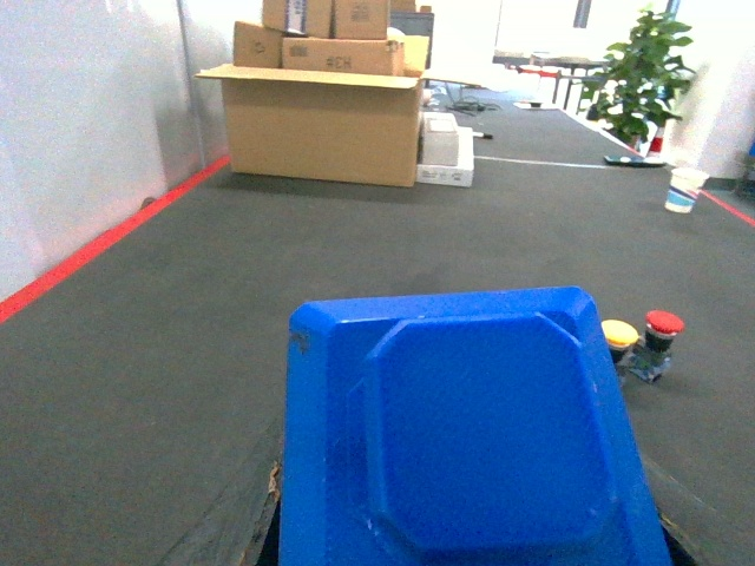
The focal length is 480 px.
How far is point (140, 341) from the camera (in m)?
0.591
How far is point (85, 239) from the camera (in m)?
0.815
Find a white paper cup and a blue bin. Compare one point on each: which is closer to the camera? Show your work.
White paper cup: at (688, 179), depth ~ 108.0 cm
Blue bin: at (460, 430), depth ~ 6.4 cm
Depths: 6.4 < 108.0
Answer: blue bin
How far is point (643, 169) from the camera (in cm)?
143.4
